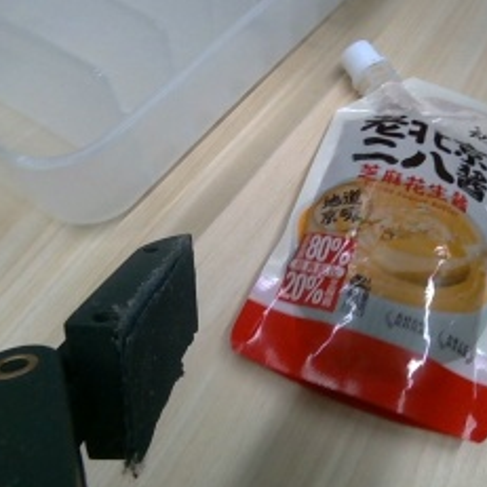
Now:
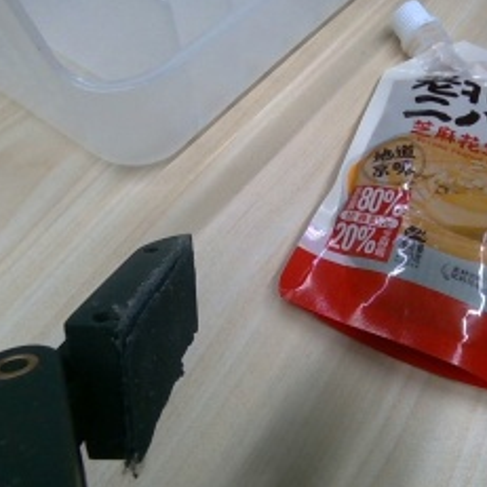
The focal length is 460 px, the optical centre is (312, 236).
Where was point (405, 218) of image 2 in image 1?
[351, 266]
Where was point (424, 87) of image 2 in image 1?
[373, 128]
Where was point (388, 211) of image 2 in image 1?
[335, 260]
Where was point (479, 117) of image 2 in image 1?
[425, 157]
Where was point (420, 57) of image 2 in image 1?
[370, 97]
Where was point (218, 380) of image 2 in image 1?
[173, 436]
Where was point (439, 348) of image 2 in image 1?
[384, 397]
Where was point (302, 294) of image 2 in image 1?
[253, 346]
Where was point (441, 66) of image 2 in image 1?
[390, 105]
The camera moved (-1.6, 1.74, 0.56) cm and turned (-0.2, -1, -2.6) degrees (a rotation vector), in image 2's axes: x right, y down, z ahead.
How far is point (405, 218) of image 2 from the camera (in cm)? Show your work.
In image 1: (351, 266)
Lens distortion: small
With the camera's turn undone = (351, 266) rotated by (0.2, 1, 2.6) degrees = (358, 266)
Disparity in y = 266 - 218 = 48 px
Pixels from centre = 266 - 236 = 30 px
Depth = (focal length × move down - pixels from centre × move ahead) / disparity = (460 × 1.74 - 30 × 0.56) / 48 = (800.4 - 16.8) / 48 = 783.6 / 48 = 16.3 cm
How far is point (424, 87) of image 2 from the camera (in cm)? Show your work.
In image 1: (373, 128)
Lens distortion: small
With the camera's turn undone = (373, 128) rotated by (0.2, 1, 2.6) degrees = (386, 129)
Disparity in y = 129 - 87 = 42 px
Pixels from centre = 129 - 236 = -107 px
Depth = (focal length × move down - pixels from centre × move ahead) / disparity = (460 × 1.74 - (-107) × 0.56) / 42 = (800.4 - (-59.92)) / 42 = 860.32 / 42 = 20.5 cm
